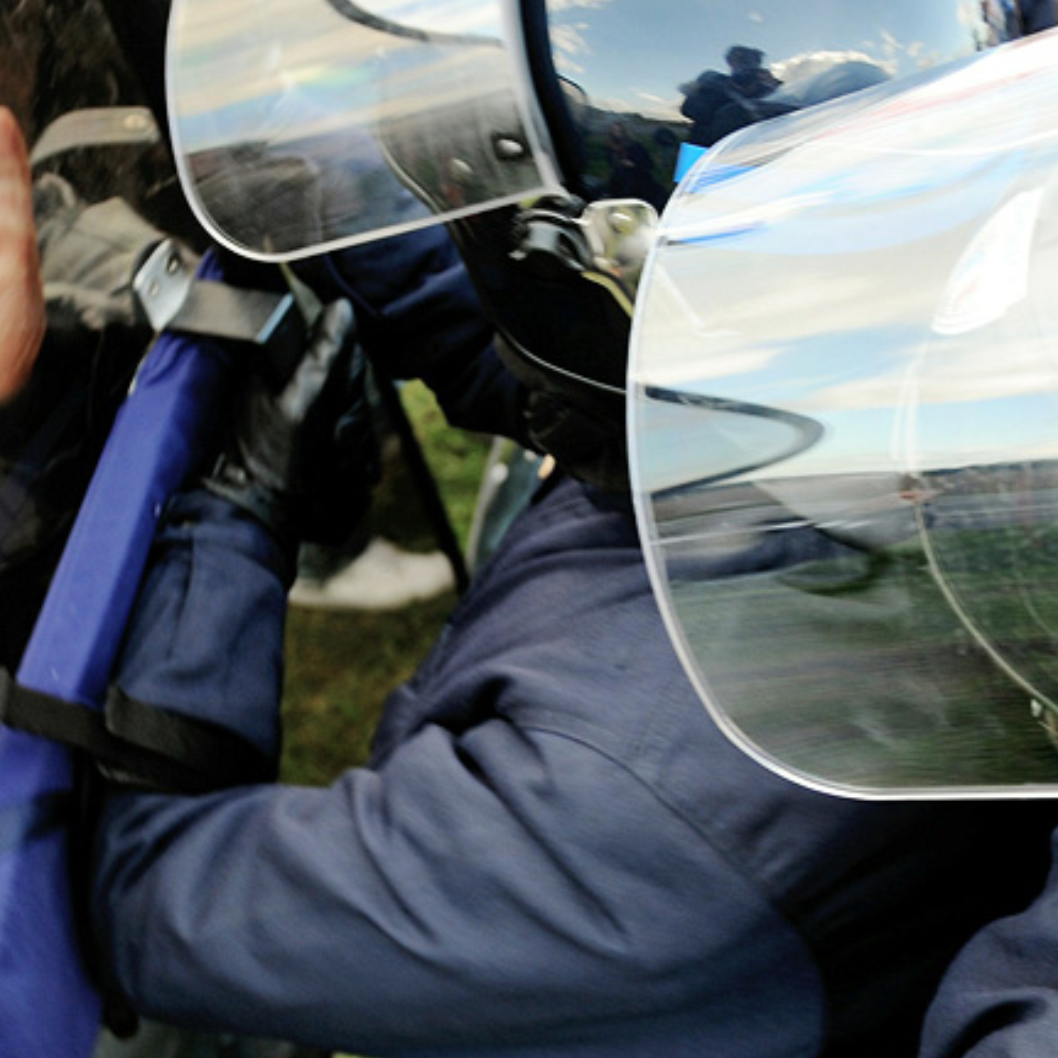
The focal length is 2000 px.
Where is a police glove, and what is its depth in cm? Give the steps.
Position in the image: (305, 438)
Edges: (276, 536), (344, 303)
Apparent span = √((344 − 276)² + (536 − 303)²) = 243 px
Actual span ≈ 12.9 cm
Distance = focal length × actual span ÷ apparent span = 2000 × 12.9 ÷ 243 = 106.2 cm
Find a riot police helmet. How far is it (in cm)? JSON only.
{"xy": [551, 30], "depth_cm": 85.8}
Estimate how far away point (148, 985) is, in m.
0.853
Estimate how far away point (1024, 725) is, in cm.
64.9
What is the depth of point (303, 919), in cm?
83.1
